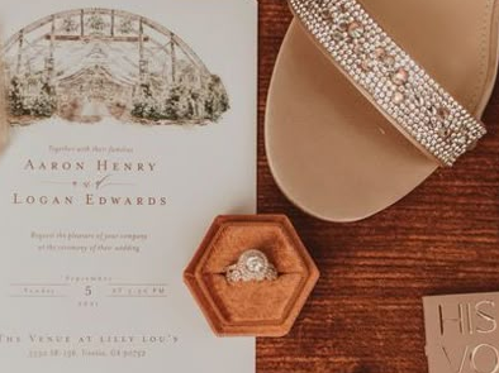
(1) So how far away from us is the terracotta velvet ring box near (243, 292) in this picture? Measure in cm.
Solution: Measured from the camera, the terracotta velvet ring box near (243, 292) is 48 cm away.
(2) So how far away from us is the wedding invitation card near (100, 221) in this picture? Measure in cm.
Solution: Measured from the camera, the wedding invitation card near (100, 221) is 49 cm away.
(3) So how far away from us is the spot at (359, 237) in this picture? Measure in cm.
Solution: Measured from the camera, the spot at (359, 237) is 50 cm away.
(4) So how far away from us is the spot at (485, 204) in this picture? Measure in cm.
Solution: Measured from the camera, the spot at (485, 204) is 50 cm away.
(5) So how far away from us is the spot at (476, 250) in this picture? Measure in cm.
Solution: Measured from the camera, the spot at (476, 250) is 50 cm away.
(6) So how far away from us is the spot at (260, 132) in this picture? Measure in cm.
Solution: Measured from the camera, the spot at (260, 132) is 50 cm away.
